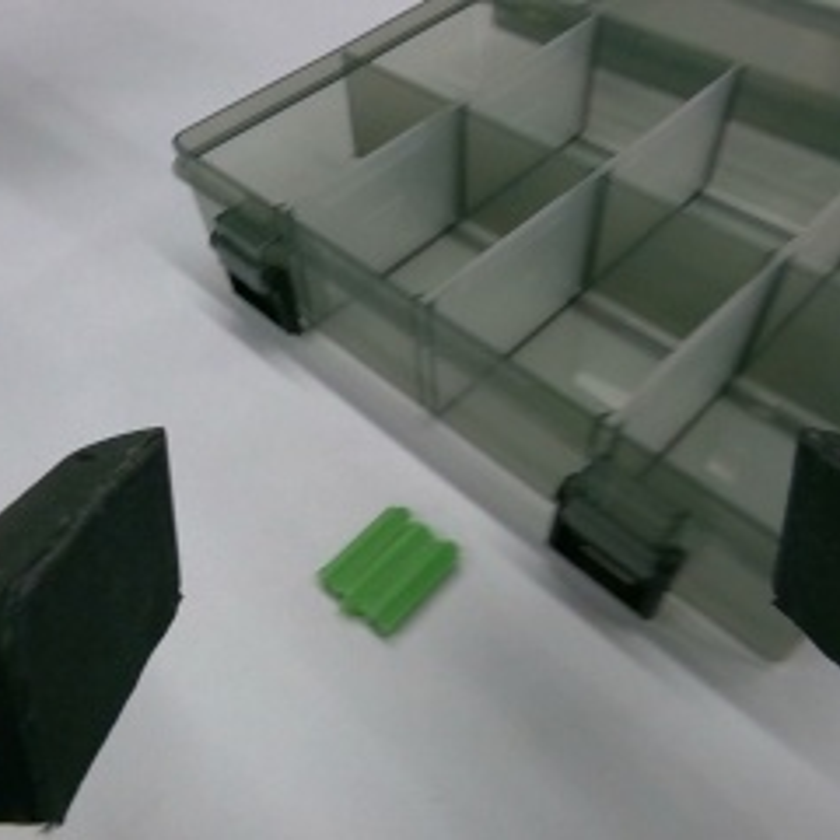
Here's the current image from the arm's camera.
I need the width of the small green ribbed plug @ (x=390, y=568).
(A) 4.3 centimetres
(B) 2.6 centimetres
B
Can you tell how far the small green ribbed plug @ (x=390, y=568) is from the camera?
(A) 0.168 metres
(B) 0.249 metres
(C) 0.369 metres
A
